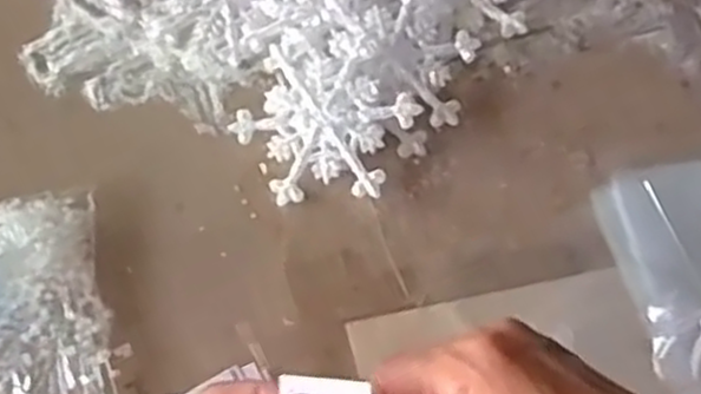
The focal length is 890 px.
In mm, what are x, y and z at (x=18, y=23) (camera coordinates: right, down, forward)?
(-225, -118, 590)

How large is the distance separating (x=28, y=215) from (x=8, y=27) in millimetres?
164

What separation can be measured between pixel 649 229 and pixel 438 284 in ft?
0.403

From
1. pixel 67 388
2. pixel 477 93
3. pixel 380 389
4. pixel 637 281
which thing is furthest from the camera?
pixel 477 93

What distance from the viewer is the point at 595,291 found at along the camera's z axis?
50.7 centimetres

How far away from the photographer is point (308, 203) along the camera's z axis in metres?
0.520

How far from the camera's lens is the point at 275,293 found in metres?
0.494

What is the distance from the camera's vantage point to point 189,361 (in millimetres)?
475

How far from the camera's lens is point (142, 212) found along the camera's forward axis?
0.520 metres

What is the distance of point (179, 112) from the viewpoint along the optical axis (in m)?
0.554

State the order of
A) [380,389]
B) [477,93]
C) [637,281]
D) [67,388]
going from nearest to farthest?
[380,389], [67,388], [637,281], [477,93]

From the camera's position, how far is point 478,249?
1.692 feet

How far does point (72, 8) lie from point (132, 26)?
0.153 feet

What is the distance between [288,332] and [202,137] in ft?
0.454

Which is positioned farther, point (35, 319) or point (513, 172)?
point (513, 172)

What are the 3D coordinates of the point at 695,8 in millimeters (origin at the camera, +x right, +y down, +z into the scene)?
(225, -123, 602)

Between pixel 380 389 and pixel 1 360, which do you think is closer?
pixel 380 389

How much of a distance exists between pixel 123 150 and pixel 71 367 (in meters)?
0.142

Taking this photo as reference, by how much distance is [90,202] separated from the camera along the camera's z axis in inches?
19.95

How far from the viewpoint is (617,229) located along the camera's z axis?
0.518 m

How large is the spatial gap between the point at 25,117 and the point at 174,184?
111mm

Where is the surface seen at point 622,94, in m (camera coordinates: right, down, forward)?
(0.168, -0.063, 0.565)

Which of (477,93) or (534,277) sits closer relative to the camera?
(534,277)
